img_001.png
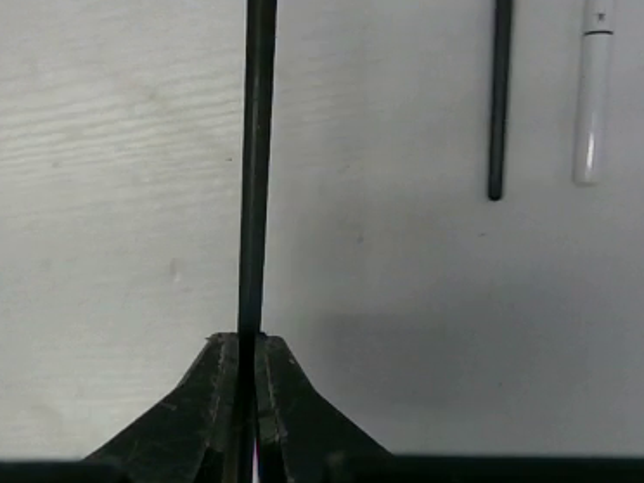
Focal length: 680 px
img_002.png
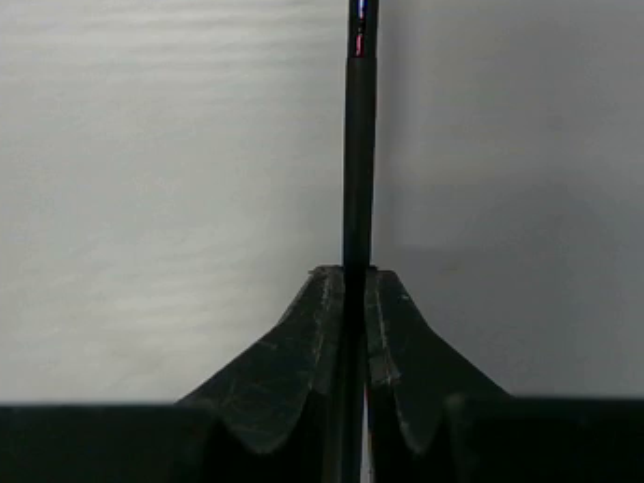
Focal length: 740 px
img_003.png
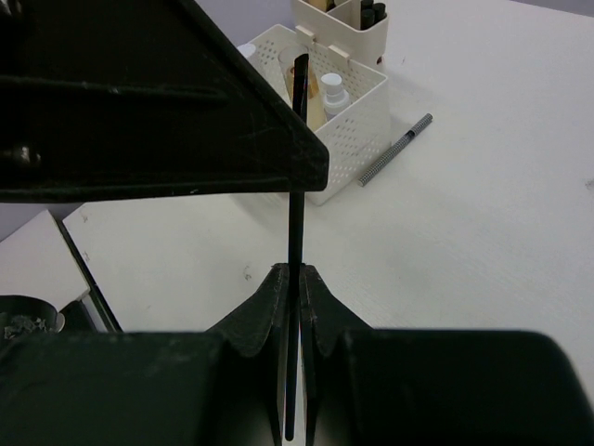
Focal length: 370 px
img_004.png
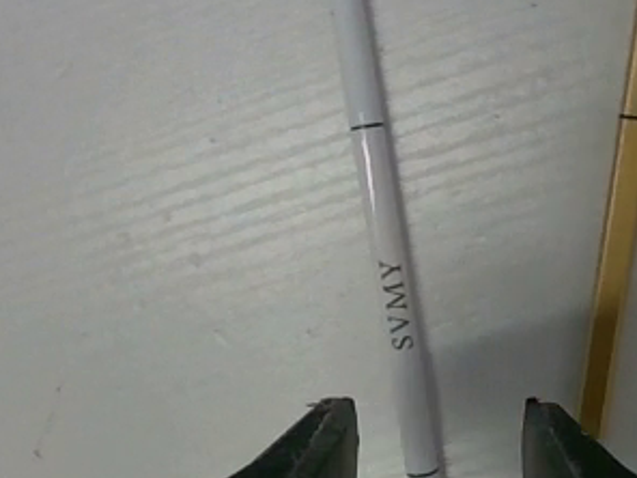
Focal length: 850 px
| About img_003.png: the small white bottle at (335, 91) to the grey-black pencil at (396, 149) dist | 112 millimetres |
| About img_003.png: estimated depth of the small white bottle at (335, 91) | 364 millimetres |
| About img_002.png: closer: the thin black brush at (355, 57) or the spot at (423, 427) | The spot at (423, 427) |
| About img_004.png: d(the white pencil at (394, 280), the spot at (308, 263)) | 19 millimetres |
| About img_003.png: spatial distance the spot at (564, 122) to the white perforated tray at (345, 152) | 247 millimetres |
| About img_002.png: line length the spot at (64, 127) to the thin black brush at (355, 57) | 64 millimetres |
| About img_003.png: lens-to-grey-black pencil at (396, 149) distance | 429 millimetres |
